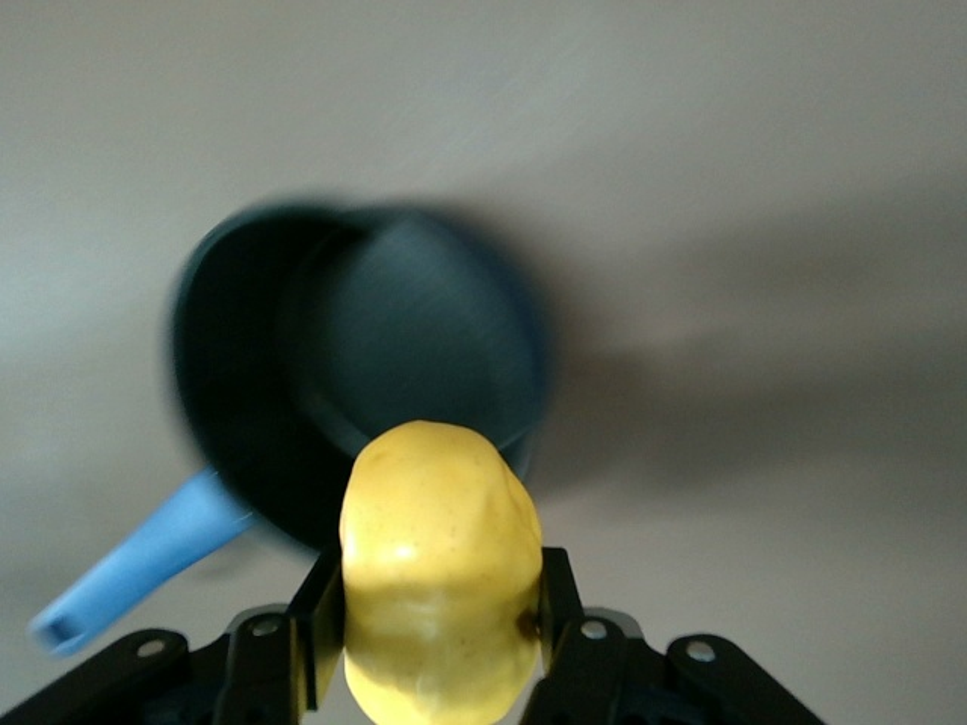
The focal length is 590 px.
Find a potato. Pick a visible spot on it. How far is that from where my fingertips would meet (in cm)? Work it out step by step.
Where the fingertips would meet: at (448, 577), depth ≈ 16.4 cm
Potato: at (438, 567), depth ≈ 12.3 cm
Ahead = object depth - fingertip depth = 12.3 - 16.4 = -4.1 cm
Right of the fingertips ≈ 0.1 cm
Down from the fingertips ≈ -1.7 cm
Total distance = sqrt(ahead^2 + right^2 + down^2) = sqrt((-4.1)^2 + 0.1^2 + (-1.7)^2) = 4.4 cm
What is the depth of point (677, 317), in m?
0.27
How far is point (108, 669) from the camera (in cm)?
10.2
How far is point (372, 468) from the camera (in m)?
0.14
